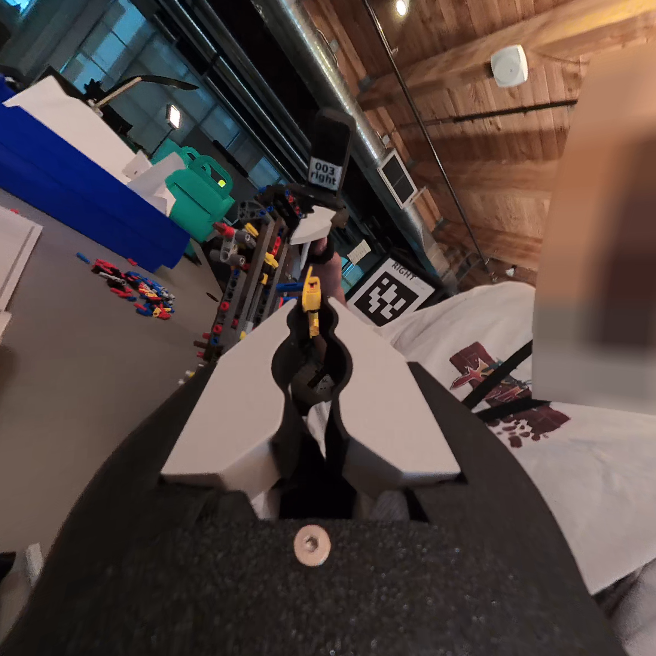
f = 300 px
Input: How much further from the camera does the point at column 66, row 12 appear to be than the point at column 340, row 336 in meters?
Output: The point at column 66, row 12 sits 4.3 metres further back.
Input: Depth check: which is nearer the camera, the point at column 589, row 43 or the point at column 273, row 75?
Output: It's the point at column 589, row 43.
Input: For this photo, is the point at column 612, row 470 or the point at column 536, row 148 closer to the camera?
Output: The point at column 612, row 470, I think.
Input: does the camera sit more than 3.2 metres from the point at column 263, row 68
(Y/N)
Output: Y
